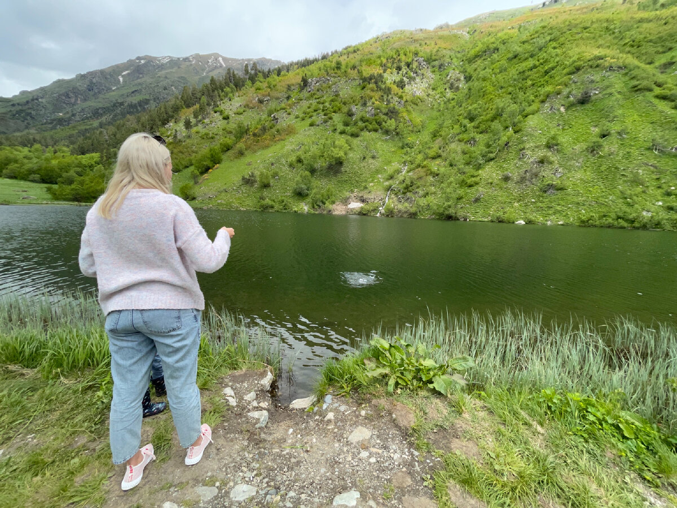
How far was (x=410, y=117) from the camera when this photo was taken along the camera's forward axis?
6775cm

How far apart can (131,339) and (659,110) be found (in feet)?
205

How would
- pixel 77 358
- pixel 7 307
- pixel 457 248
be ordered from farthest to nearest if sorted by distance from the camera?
pixel 457 248 → pixel 7 307 → pixel 77 358

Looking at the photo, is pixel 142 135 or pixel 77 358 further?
pixel 77 358

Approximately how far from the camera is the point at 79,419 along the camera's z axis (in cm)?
315

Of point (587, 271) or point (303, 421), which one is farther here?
point (587, 271)

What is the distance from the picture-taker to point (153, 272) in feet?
7.29

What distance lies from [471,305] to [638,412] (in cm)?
686

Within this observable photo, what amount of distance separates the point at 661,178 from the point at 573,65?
31264 millimetres

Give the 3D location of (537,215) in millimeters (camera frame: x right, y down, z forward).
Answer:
(27056, -5181, 37344)

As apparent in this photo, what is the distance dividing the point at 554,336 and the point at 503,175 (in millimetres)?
42484

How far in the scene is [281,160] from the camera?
56.9 metres

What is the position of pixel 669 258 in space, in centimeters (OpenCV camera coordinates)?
(2083, 30, 1725)

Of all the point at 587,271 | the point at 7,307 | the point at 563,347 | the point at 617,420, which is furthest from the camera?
the point at 587,271

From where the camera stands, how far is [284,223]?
1316 inches

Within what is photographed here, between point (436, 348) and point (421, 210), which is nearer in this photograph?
point (436, 348)

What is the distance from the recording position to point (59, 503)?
2.16 metres

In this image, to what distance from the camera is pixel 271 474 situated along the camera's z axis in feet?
8.77

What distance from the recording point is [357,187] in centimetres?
5222

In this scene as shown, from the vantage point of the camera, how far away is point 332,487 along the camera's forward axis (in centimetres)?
253

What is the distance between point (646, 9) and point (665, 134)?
54.7 metres

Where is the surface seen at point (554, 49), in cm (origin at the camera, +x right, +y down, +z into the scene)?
(4651, -4408, 5916)

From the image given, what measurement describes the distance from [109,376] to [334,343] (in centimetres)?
507
